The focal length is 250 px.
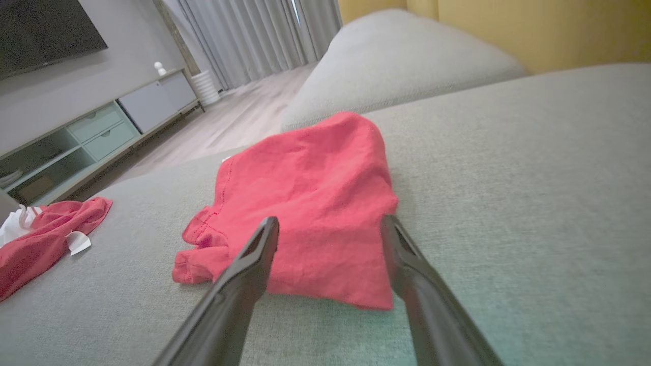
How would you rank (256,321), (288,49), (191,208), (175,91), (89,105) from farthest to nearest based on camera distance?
1. (288,49)
2. (175,91)
3. (89,105)
4. (191,208)
5. (256,321)

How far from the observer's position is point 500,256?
0.478 feet

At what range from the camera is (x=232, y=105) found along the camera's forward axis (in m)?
2.686

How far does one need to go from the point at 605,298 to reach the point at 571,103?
22.7 centimetres

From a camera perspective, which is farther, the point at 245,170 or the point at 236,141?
the point at 236,141

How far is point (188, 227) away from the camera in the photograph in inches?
8.21

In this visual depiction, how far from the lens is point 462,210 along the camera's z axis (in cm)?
17.7

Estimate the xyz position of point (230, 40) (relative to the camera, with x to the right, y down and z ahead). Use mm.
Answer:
(-1265, -2160, 3272)

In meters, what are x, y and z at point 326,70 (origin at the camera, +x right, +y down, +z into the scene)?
(0.003, -0.423, 0.797)

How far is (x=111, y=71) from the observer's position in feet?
7.266

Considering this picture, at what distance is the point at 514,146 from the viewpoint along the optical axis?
213 mm

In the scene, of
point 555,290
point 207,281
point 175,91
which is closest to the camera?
point 555,290

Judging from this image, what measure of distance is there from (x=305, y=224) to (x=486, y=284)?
10.7 cm

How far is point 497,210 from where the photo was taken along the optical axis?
0.554ft

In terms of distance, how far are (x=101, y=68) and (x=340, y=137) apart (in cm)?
301.9

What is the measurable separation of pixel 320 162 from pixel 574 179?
0.590 feet

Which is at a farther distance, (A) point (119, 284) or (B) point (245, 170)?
(A) point (119, 284)

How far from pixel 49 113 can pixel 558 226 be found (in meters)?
2.804

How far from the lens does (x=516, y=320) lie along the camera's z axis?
0.122 metres

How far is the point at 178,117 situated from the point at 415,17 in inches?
108.77

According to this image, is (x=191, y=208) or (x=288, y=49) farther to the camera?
(x=288, y=49)

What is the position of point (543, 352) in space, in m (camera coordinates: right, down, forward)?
(0.101, 0.069, 0.111)

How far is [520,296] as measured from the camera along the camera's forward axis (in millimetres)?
129
